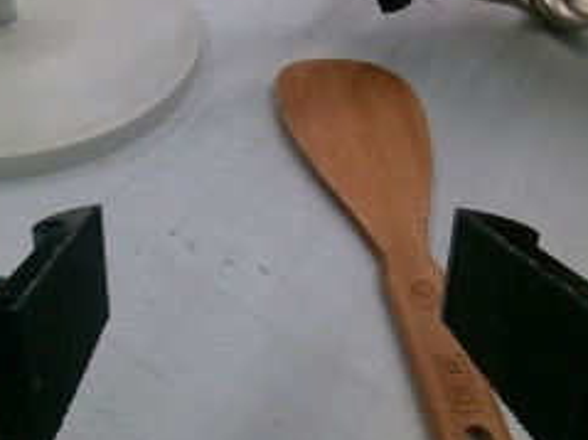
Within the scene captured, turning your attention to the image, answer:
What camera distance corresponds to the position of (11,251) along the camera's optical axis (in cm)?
18.7

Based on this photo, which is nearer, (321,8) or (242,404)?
(242,404)

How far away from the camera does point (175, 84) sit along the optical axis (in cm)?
25.1

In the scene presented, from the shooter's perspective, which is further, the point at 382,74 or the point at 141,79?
the point at 382,74

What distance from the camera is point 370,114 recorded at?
274 millimetres

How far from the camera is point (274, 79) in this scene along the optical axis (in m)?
0.286

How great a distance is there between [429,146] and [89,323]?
0.212 metres

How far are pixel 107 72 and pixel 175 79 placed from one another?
0.033 metres

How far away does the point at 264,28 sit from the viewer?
0.315m

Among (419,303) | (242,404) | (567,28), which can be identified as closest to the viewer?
(242,404)

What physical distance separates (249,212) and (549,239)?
5.43 inches

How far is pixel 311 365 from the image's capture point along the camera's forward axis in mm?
190

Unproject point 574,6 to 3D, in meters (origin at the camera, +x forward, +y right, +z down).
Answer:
(0.363, 0.176, -0.137)

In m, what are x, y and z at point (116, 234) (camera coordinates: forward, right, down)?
(0.203, -0.070, 0.006)

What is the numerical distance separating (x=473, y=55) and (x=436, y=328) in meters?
0.209

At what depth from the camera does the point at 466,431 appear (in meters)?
0.185

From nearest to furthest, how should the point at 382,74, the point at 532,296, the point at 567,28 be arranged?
the point at 532,296, the point at 382,74, the point at 567,28

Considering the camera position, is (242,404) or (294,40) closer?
(242,404)

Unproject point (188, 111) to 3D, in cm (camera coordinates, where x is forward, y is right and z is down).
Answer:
(25.6, -5.2, -5.3)

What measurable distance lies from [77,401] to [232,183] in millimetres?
111

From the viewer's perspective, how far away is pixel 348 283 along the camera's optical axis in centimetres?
21.5

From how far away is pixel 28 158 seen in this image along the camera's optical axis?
0.205 meters

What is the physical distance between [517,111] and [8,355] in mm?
307
